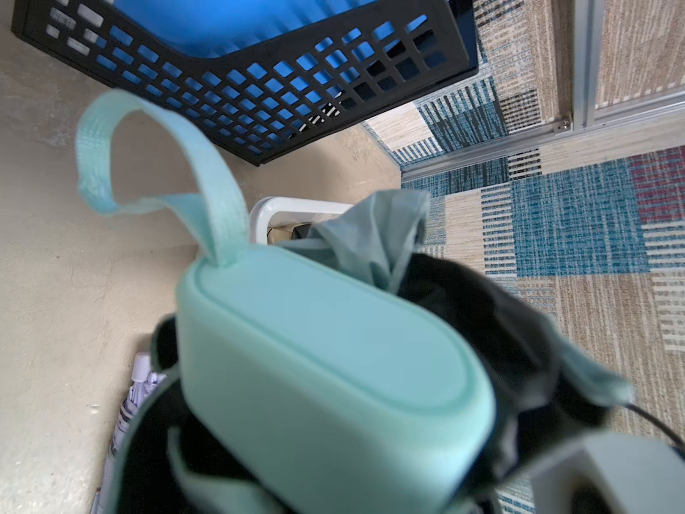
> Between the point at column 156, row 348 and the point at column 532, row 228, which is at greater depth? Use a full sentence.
Of the point at column 156, row 348 and the point at column 532, row 228, the one farther from the camera is the point at column 532, row 228.
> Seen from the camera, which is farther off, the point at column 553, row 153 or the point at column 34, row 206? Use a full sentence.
Of the pair the point at column 553, row 153 and the point at column 34, row 206, the one farther out is the point at column 553, row 153.
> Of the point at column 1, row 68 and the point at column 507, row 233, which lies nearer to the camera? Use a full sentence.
From the camera's viewpoint, the closer of the point at column 1, row 68 and the point at column 507, row 233 is the point at column 1, row 68.
